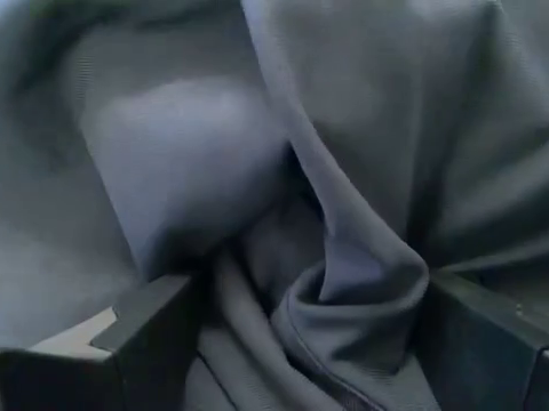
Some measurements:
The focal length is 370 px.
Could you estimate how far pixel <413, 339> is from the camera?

approximately 9.4 cm

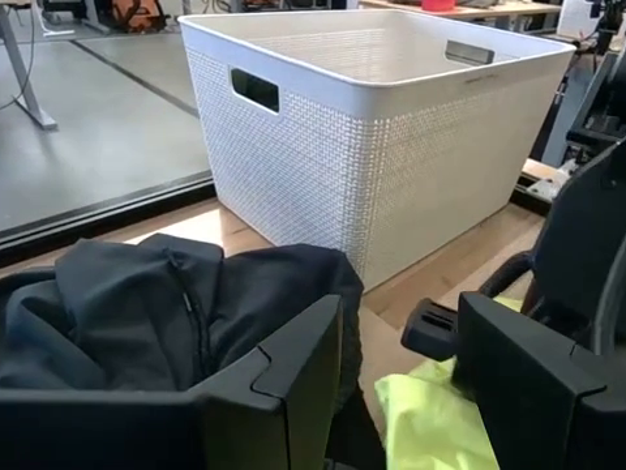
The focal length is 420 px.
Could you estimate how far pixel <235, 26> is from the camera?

approximately 50.2 cm

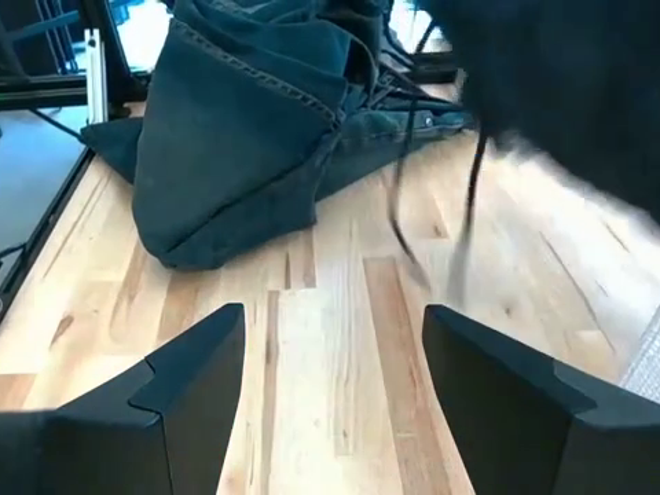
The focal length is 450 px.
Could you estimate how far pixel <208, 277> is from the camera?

approximately 41.3 cm

